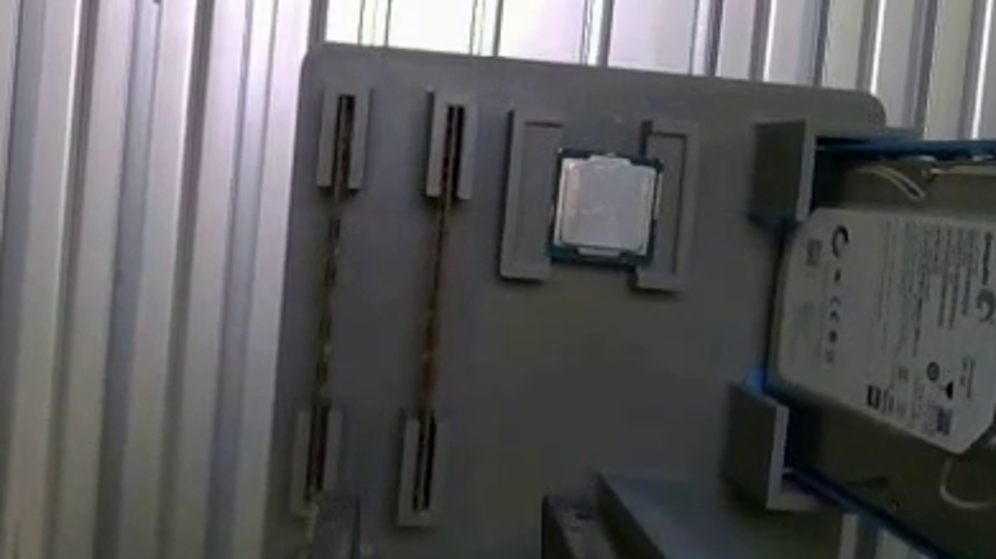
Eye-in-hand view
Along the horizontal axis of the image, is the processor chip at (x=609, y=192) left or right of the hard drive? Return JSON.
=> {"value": "left"}
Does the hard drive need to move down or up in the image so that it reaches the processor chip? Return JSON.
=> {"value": "up"}
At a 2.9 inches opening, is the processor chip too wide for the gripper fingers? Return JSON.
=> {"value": false}
